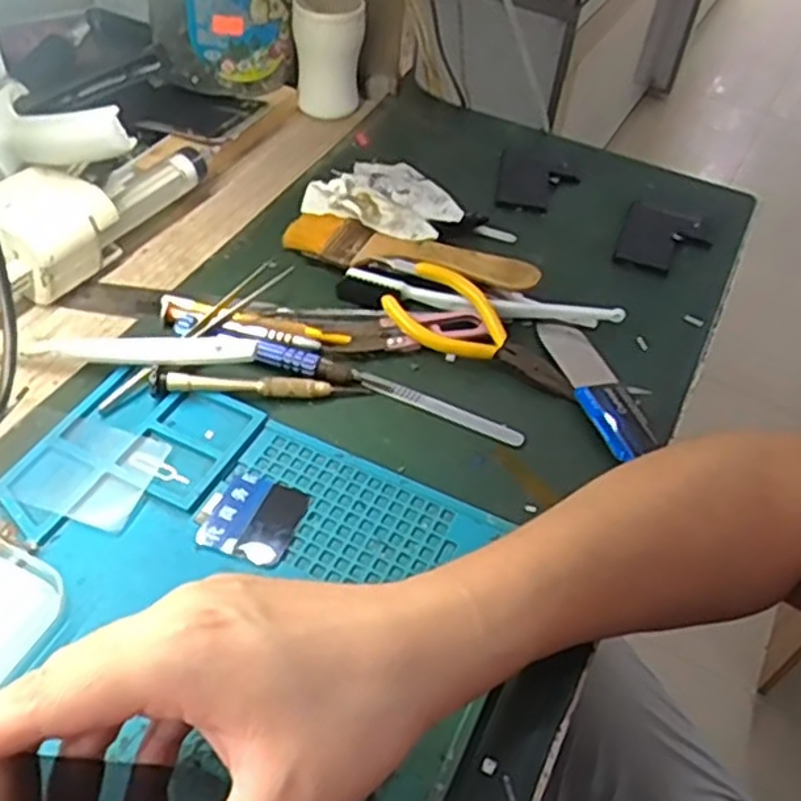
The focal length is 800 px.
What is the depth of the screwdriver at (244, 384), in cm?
43.0
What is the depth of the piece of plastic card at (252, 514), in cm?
37.9
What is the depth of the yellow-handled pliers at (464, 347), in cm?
46.0
